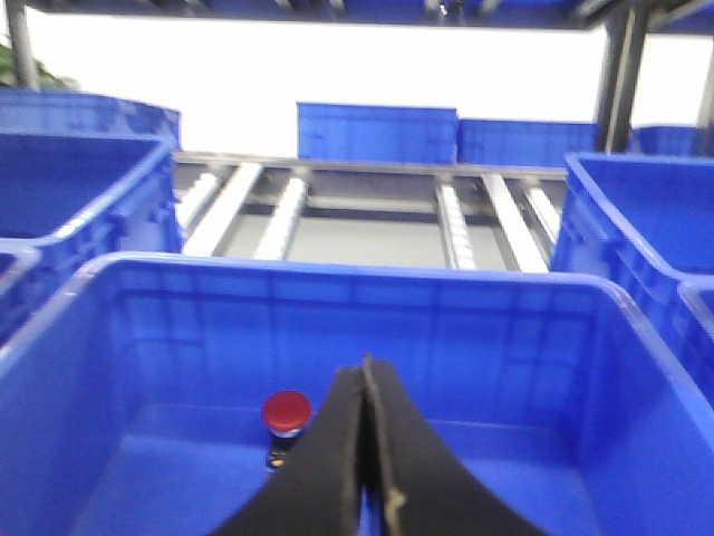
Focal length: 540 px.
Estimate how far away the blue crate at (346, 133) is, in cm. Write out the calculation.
True size ≈ 35.6 cm
Edge pixels: (299, 130), (455, 137)
Size in the image = √((455 − 299)² + (137 − 130)²) = 156 px
Depth = focal length × true size ÷ size in the image = 540 × 35.6 ÷ 156 = 123.2 cm
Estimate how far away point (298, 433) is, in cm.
40.8
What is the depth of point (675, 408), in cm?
32.0
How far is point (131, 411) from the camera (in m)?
0.485
